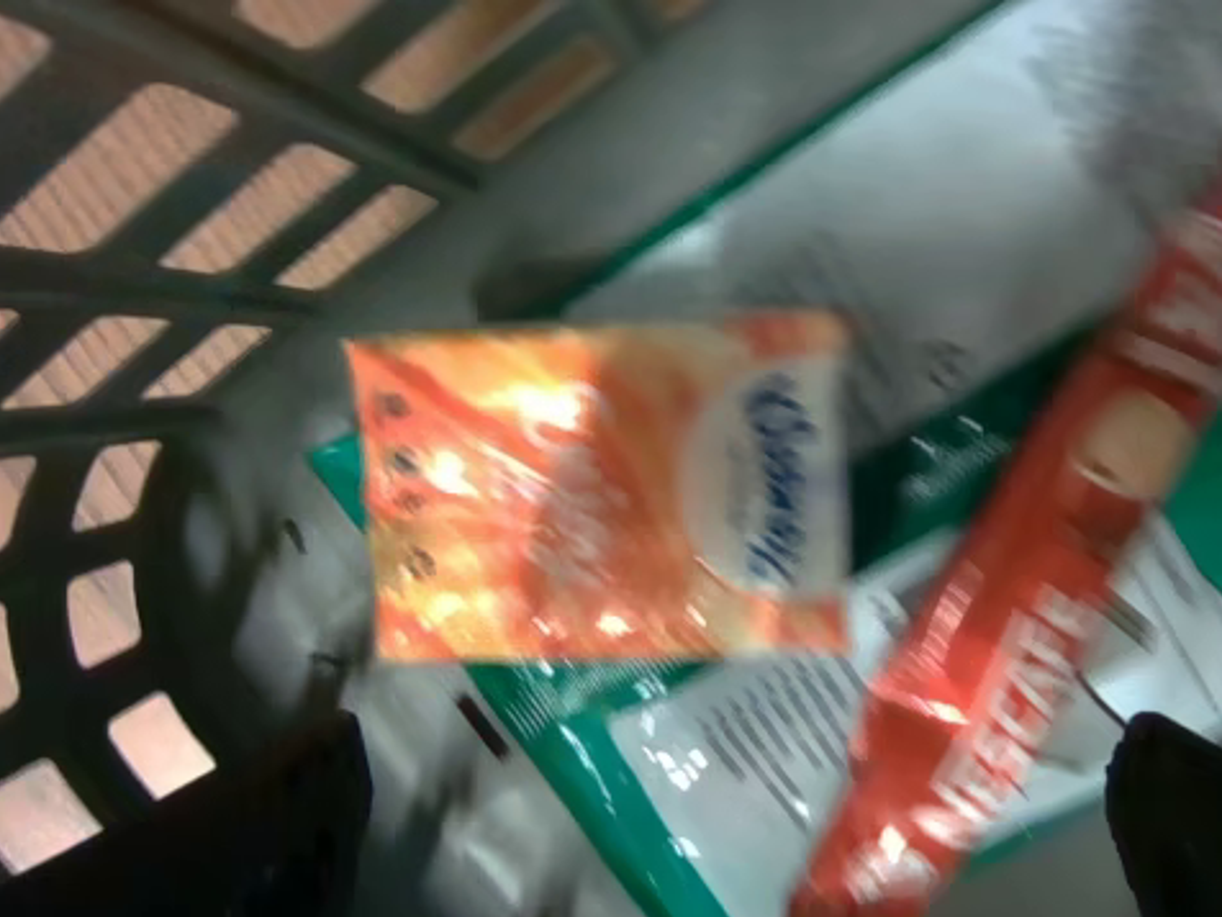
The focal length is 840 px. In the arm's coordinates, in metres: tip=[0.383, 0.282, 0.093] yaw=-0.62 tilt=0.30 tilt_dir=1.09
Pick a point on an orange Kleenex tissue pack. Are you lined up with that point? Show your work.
Orange Kleenex tissue pack: at (607, 502)
Spot straight below the gripper: (732, 652)
Error right in the image: about -0.018 m
Error up in the image: about 0.022 m
Image right, in the arm's axes = (cos(yaw), sin(yaw)) = (cos(-0.62), sin(-0.62)) = (0.814, -0.581)
Image up, in the arm's axes = (-sin(yaw), cos(yaw)) = (0.581, 0.814)
Move = error right * image right + error up * image up = -0.018 * (0.814, -0.581) + 0.022 * (0.581, 0.814) = (-0.002, 0.028) m
New position = tip + move = (0.383, 0.282) + (-0.002, 0.028) = (0.381, 0.310) m
Distance to move = sqrt((-0.002)^2 + 0.028^2) = 0.028 m
Lined up (within 0.02 m)? 0.028 >= 0.02, so no
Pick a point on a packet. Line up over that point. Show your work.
Packet: at (971, 684)
Spot straight below the gripper: (732, 652)
Error right in the image: about 0.041 m
Error up in the image: about -0.010 m
Image right, in the arm's axes = (cos(yaw), sin(yaw)) = (cos(-0.62), sin(-0.62)) = (0.814, -0.581)
Image up, in the arm's axes = (-sin(yaw), cos(yaw)) = (0.581, 0.814)
Move = error right * image right + error up * image up = 0.041 * (0.814, -0.581) + (-0.010) * (0.581, 0.814) = (0.028, -0.032) m
New position = tip + move = (0.383, 0.282) + (0.028, -0.032) = (0.411, 0.250) m
Distance to move = sqrt(0.028^2 + (-0.032)^2) = 0.043 m
Lined up before moving (within 0.02 m)? 0.043 >= 0.02, so no
